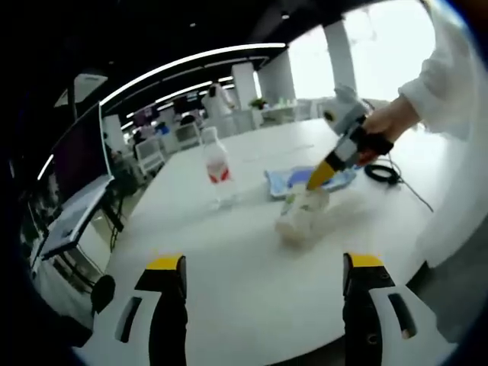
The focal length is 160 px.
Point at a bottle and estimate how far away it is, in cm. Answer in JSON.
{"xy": [216, 156], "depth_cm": 31.7}
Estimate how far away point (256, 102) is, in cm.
337.6
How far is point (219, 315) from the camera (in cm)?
15.8
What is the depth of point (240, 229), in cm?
29.9
